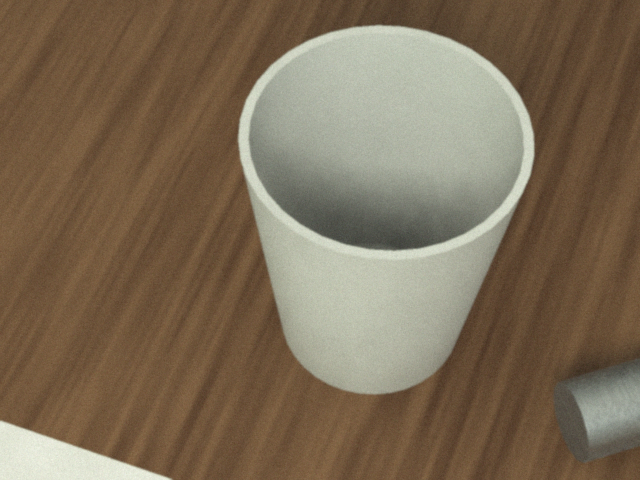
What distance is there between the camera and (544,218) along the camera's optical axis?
610 millimetres

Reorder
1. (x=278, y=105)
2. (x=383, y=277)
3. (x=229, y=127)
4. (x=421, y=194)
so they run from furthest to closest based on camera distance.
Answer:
(x=229, y=127)
(x=421, y=194)
(x=278, y=105)
(x=383, y=277)

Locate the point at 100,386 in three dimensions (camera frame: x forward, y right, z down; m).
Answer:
(0.567, -0.073, 0.049)

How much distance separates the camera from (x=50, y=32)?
0.655 m

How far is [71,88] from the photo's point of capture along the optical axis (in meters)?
0.639

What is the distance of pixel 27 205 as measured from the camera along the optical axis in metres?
0.608

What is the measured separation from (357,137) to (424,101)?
0.028 meters

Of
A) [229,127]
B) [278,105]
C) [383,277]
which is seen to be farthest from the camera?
[229,127]

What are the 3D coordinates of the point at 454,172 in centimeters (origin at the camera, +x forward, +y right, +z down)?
(55.5, 4.4, -2.2)

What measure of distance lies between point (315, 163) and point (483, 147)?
0.190ft

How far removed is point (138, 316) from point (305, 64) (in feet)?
0.377

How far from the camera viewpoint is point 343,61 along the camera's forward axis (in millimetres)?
531

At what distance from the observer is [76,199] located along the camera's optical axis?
2.001 ft

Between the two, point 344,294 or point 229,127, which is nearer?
point 344,294

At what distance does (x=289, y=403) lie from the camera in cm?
56.5

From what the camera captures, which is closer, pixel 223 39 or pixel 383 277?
pixel 383 277

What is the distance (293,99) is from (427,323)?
0.081 m

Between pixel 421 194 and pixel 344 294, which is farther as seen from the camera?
pixel 421 194

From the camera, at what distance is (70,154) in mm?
621

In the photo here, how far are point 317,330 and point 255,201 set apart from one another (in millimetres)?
57

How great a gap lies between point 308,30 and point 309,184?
11.4cm

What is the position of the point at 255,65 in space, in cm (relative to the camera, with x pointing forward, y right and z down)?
(64.7, -2.5, -6.6)

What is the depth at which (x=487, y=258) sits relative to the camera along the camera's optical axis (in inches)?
20.06
